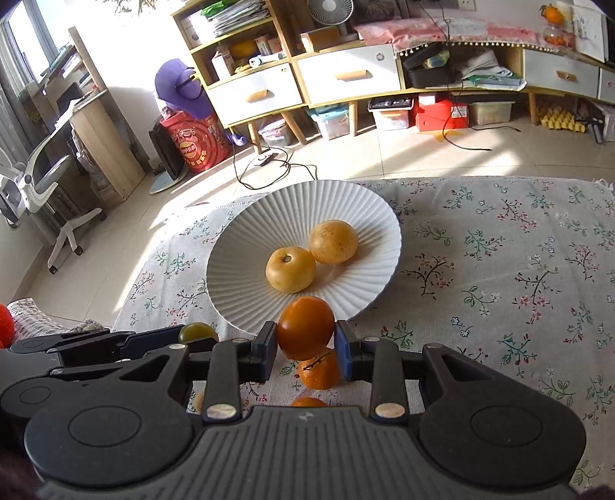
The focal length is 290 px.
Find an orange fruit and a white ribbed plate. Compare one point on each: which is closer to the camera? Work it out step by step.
Orange fruit: at (306, 322), depth ≈ 12.9 cm
White ribbed plate: at (280, 219), depth ≈ 34.7 cm
Compare the depths: 12.9 < 34.7
Closer: orange fruit
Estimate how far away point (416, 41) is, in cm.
72.0
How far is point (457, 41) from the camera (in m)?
0.680
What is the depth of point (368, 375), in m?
0.095
